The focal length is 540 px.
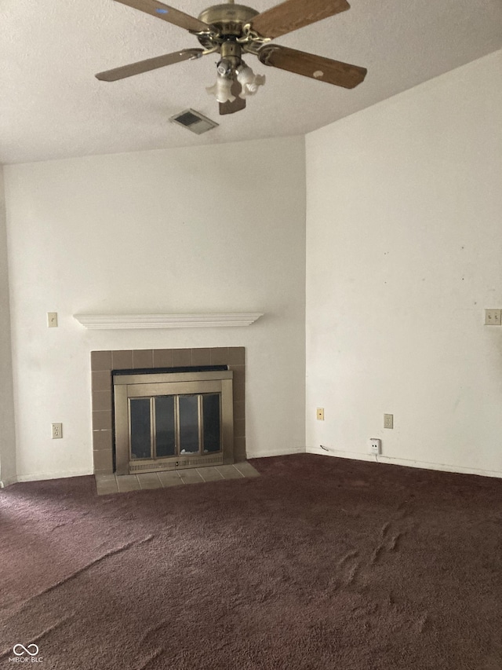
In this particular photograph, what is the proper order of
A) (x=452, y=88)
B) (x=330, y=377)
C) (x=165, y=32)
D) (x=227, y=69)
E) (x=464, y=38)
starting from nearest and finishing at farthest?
(x=227, y=69) < (x=165, y=32) < (x=464, y=38) < (x=452, y=88) < (x=330, y=377)

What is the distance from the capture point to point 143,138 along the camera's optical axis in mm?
3633

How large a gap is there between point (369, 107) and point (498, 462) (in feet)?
8.56

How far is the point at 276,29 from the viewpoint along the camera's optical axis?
1.71 metres

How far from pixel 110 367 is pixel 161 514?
120 cm

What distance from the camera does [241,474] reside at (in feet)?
12.6

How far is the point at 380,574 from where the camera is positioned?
2.42 meters

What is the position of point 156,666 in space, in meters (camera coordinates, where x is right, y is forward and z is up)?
(-0.32, 1.83, -1.12)

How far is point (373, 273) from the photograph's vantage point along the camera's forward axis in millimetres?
3975

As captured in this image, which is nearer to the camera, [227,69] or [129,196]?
[227,69]

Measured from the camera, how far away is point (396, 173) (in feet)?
12.5

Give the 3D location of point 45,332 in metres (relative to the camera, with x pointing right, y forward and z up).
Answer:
(-1.44, 3.80, 0.02)

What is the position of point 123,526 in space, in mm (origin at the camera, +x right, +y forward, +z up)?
(-701, 2973, -1053)

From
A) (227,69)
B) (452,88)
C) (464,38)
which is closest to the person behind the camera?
(227,69)

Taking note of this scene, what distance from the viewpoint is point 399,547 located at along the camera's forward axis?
2.68 meters

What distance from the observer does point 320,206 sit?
4191 mm

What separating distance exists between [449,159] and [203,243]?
5.93ft

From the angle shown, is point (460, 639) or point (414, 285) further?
point (414, 285)

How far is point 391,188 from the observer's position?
3852mm

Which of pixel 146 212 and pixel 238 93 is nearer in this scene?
pixel 238 93

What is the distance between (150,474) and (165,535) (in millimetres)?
1044

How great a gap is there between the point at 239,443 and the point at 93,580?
6.20 feet

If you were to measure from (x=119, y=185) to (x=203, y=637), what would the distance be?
298 cm
